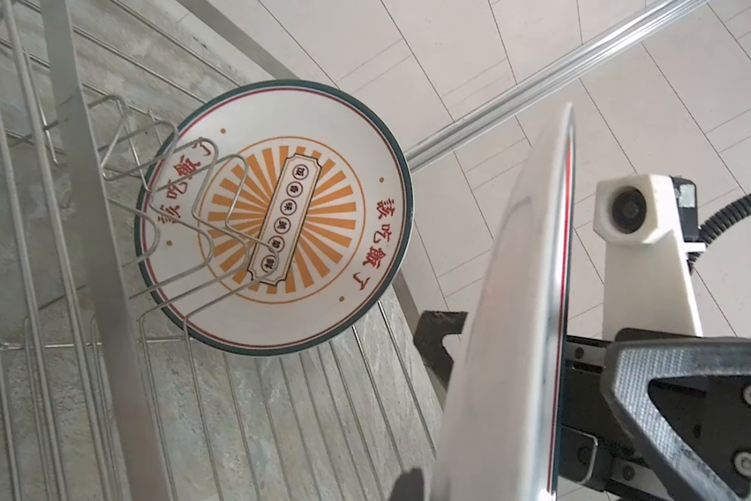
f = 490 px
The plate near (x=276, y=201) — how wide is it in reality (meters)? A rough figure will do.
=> 0.17 m wide.
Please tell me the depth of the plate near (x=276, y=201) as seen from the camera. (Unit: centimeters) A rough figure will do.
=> 33 cm from the camera.
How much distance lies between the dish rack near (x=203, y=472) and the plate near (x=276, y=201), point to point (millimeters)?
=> Estimated: 162 mm.
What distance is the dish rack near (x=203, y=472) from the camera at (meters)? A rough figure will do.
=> Close to 0.30 m.
